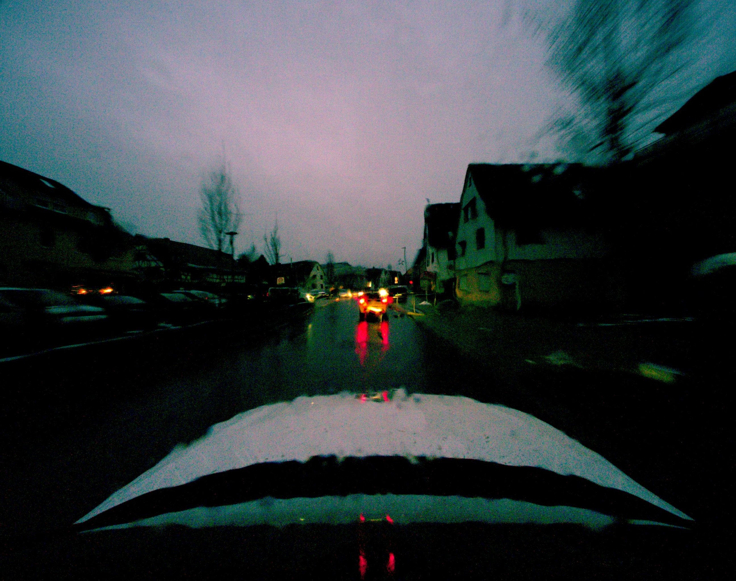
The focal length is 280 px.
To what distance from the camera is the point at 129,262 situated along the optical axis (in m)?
25.7

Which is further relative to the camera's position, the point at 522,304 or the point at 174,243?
the point at 174,243

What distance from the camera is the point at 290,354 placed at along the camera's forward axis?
266 inches

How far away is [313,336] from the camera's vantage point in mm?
9326

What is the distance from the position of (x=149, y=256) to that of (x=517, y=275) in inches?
1908

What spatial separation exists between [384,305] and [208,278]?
45065 millimetres

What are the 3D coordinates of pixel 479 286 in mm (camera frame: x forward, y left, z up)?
(18765, -7223, 170)

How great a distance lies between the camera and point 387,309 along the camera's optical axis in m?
15.0

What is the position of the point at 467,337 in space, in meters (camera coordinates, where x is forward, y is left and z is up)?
(8.25, -2.84, -1.43)

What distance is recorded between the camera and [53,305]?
5506mm

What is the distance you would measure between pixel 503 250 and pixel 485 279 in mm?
2445

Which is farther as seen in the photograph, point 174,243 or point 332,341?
point 174,243

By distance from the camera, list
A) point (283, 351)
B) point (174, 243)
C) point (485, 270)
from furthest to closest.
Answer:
point (174, 243), point (485, 270), point (283, 351)

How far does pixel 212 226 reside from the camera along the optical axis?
10.8 meters

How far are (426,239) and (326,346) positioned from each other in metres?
29.9

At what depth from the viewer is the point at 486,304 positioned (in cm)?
1747

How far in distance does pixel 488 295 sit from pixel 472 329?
857 cm

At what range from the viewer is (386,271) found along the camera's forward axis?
58458mm

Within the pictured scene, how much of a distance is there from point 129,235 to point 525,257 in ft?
113

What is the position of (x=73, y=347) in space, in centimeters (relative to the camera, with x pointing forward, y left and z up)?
(493, 536, -104)

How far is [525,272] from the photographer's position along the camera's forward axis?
15835mm

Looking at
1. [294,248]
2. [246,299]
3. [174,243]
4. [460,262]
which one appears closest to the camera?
[246,299]

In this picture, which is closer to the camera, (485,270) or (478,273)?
(485,270)
